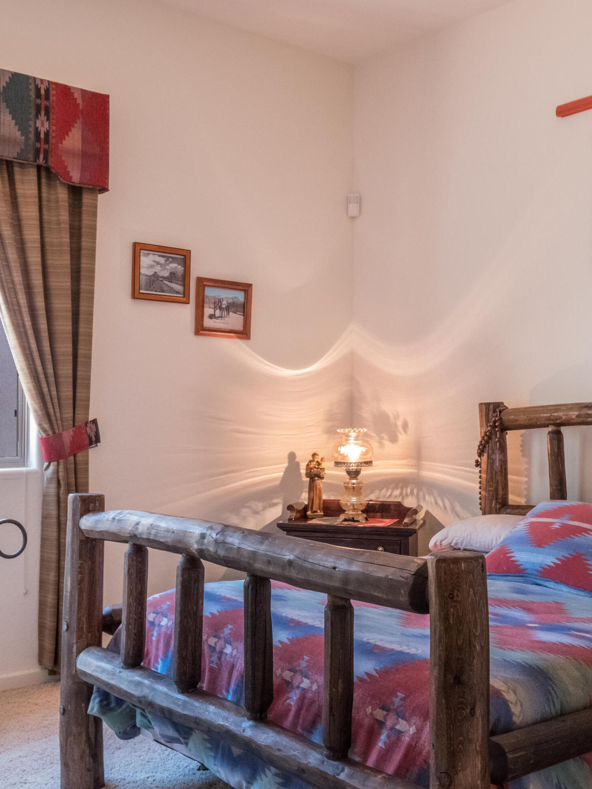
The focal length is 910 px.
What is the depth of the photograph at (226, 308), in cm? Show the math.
Endpoints: (223, 280), (223, 337)
Real size ≈ 27.7 cm
Size in the image = 337 − 280 = 57 px
Depth = focal length × real size / size in the image = 910 × 27.7 / 57 = 442.2 cm
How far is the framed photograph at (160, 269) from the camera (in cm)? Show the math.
Endpoints: (160, 245), (160, 301)
Real size ≈ 25.5 cm
Size in the image = 301 − 245 = 56 px
Depth = focal length × real size / size in the image = 910 × 25.5 / 56 = 414.4 cm
